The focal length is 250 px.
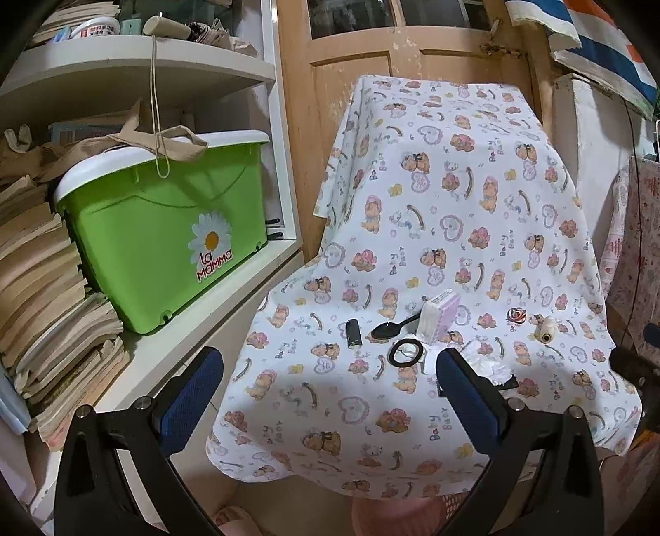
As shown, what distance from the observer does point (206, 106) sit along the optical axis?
54.8 cm

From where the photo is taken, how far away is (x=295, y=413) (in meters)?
0.233

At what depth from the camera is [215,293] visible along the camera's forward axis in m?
0.429

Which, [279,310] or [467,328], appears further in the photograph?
[279,310]

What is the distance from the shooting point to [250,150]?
449 mm

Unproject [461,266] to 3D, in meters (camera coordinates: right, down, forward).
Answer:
(0.186, -0.011, 0.320)

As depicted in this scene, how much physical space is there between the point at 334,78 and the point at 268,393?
2.461 ft

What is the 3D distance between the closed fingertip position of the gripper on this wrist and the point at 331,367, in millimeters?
176

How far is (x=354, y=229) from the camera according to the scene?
31.6 centimetres

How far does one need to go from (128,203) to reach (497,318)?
1.787ft

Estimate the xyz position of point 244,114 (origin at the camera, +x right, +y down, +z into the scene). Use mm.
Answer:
(-216, -414, 535)

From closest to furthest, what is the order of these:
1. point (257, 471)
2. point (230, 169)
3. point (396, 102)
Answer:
point (257, 471), point (396, 102), point (230, 169)

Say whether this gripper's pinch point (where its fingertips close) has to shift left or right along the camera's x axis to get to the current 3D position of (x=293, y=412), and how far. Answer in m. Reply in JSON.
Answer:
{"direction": "left", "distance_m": 0.036}

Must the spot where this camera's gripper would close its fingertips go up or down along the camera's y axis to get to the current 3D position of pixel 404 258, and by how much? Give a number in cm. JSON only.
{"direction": "up", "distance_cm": 5.7}

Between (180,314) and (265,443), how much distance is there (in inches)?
10.44

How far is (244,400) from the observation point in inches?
9.75

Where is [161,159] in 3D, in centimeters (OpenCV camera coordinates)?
(-22.3, -15.4, 25.9)

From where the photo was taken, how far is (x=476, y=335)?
30.0 centimetres

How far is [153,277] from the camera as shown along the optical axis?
31.2cm

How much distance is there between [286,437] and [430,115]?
455 millimetres

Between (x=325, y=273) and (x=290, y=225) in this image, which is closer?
(x=325, y=273)

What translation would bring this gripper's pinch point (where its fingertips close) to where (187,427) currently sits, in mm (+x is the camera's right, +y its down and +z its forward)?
(-49, 19, -63)

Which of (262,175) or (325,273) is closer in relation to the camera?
(325,273)

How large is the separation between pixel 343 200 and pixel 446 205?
0.779 ft

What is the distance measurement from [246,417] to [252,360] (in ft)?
0.285

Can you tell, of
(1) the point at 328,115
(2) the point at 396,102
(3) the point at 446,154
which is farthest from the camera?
(1) the point at 328,115

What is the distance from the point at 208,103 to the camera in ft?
1.756
